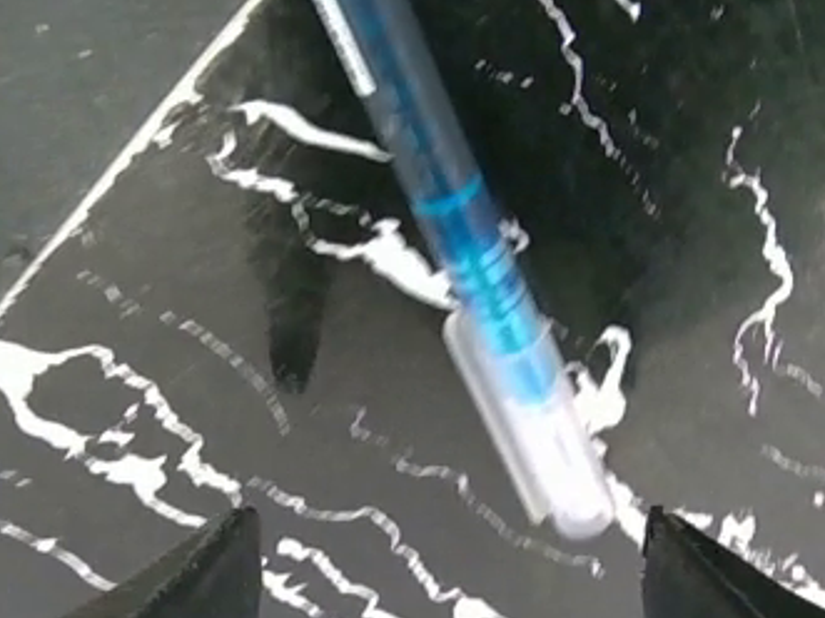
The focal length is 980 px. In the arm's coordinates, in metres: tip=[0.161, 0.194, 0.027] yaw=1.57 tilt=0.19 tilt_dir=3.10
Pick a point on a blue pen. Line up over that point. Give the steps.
Blue pen: at (424, 173)
Spot straight below the gripper: (444, 441)
Error right in the picture ≈ -0.001 m
Error up in the picture ≈ 0.052 m
Picture right, in the arm's axes = (cos(yaw), sin(yaw)) = (cos(1.57), sin(1.57)) = (0.001, 1.000)
Picture up, in the arm's axes = (-sin(yaw), cos(yaw)) = (-1.000, 0.001)
Move = error right × picture right + error up × picture up = -0.001 × (0.001, 1.000) + 0.052 × (-1.000, 0.001) = (-0.052, -0.001) m
Goal = tip + move = (0.161, 0.194) + (-0.052, -0.001) = (0.109, 0.193) m
Distance to move = √((-0.052)² + (-0.001)²) = 0.052 m
Lined up to begin with (within 0.02 m)? 0.052 ≥ 0.02, so no
